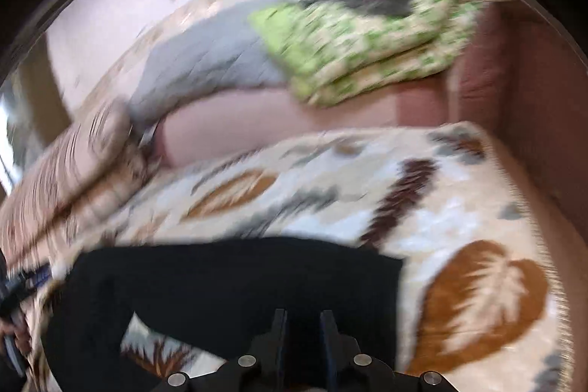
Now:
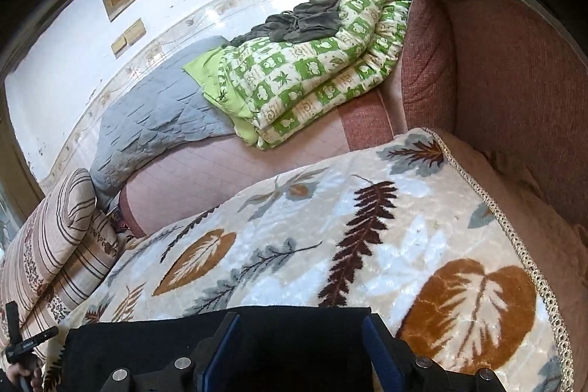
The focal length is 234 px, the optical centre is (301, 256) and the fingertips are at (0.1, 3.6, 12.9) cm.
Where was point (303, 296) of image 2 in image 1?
[345, 235]
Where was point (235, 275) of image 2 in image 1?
[272, 212]
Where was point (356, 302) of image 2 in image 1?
[394, 251]
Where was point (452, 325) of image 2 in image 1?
[475, 294]
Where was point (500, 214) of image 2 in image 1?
[529, 215]
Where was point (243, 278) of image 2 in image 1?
[281, 215]
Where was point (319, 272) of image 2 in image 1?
[360, 219]
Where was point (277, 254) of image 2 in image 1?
[318, 199]
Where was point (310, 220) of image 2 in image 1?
[353, 177]
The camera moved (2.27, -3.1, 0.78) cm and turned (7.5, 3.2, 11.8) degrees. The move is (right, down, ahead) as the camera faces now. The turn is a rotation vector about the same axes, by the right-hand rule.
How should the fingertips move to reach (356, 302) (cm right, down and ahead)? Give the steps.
In image 1: (394, 251)
Lens distortion: small
With the camera's turn undone = (394, 251) rotated by (-7.5, -3.2, -11.8) degrees = (380, 264)
Disparity in y = 264 - 302 = -38 px
Pixels from centre = 264 - 256 = 8 px
Depth = (focal length * move down - pixels from centre * move ahead) / disparity = (234 * (-3.1) - 8 * 0.78) / (-38) = (-725.4 - 6.24) / (-38) = -731.64 / (-38) = 19.3 cm
Right of the camera ≈ 4.7 cm
Down from the camera ≈ 3.9 cm
From the fingertips = (right, down, depth) - fingertips = (4.7, 3.9, 19.3) - (0.1, 3.6, 12.9) = (4.6, 0.3, 6.4) cm
If I closed now, would that point be between the fingertips? no
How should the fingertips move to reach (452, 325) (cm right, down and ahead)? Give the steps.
In image 1: (475, 294)
Lens distortion: too large to triangulate
Depth ≈ 14.6 cm
Right of the camera ≈ 11.5 cm
Down from the camera ≈ 5.3 cm
From the fingertips = (right, down, depth) - fingertips = (11.5, 5.3, 14.6) - (0.1, 3.6, 12.9) = (11.4, 1.7, 1.7) cm
If I closed now, would that point be between the fingertips? no
